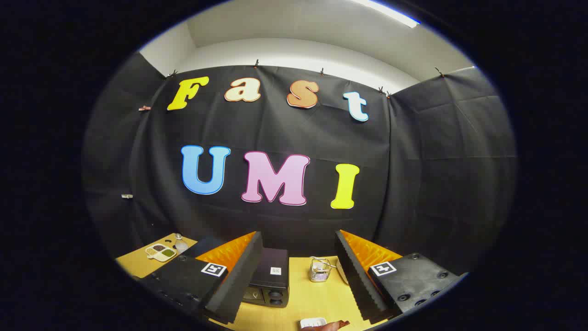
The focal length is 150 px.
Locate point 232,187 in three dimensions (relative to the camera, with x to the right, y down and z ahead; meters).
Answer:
(-0.360, 0.098, 0.760)

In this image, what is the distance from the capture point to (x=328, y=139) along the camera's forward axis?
87.1cm

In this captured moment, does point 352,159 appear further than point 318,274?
Yes

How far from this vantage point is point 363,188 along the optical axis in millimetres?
897

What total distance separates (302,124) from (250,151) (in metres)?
0.349

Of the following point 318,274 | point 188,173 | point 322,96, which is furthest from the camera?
point 322,96

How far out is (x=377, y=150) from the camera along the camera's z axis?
93.8 centimetres

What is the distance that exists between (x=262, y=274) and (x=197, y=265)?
350mm

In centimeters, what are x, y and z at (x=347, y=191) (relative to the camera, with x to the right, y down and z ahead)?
(29.8, 14.1, 87.0)

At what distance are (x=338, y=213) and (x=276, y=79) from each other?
3.512ft

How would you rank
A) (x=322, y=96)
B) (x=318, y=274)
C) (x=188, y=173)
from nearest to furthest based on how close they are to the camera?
(x=318, y=274) < (x=188, y=173) < (x=322, y=96)

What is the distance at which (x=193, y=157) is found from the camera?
2.369 ft

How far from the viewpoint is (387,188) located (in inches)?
37.21

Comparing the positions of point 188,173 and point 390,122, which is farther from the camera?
point 390,122

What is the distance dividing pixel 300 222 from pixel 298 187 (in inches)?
9.02

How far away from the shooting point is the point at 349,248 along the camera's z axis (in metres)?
0.101

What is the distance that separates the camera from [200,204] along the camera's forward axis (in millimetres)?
718

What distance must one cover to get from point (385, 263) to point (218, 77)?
4.122ft

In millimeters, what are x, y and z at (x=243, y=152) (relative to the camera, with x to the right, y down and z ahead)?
(-299, -118, 780)

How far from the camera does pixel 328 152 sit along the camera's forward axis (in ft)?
2.837

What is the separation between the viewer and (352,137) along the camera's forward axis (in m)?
0.905

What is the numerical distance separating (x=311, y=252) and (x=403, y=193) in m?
0.750
